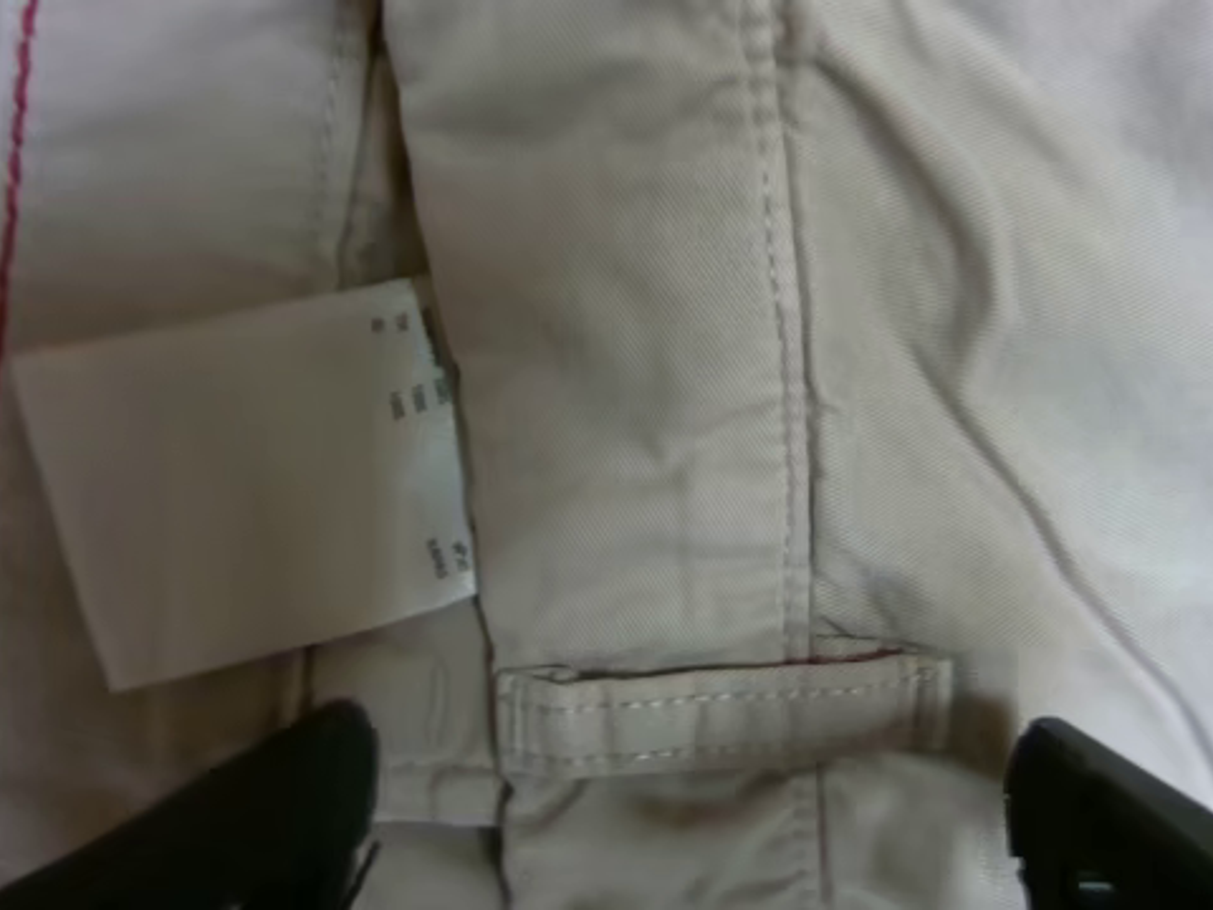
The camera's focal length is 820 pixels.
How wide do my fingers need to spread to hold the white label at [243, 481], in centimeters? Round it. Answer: About 4cm, judging by the image.
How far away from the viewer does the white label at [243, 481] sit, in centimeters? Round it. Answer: 9cm or so.
